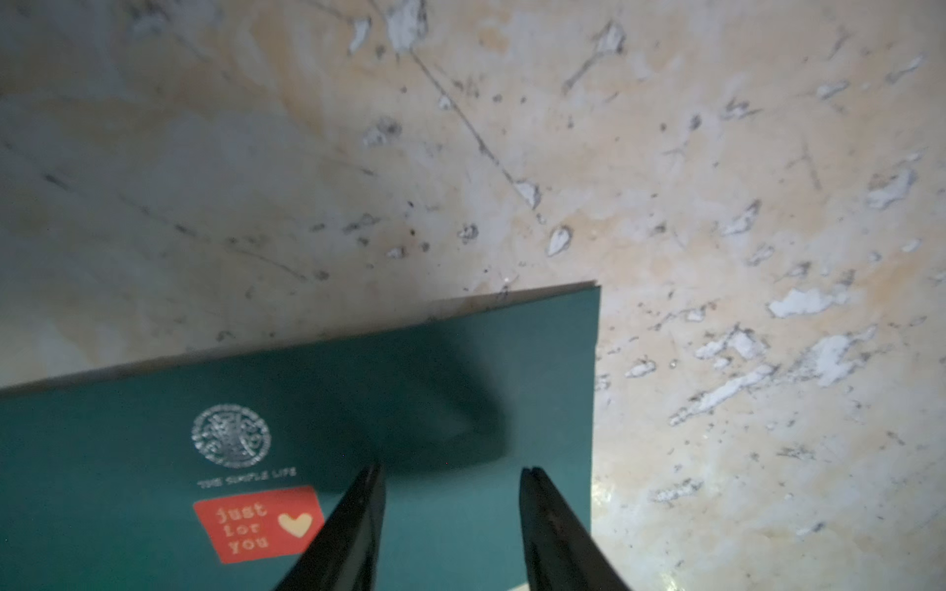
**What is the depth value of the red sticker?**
About 10.6 centimetres.

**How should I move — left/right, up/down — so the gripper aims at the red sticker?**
Left 6.4 centimetres, down 2.2 centimetres.

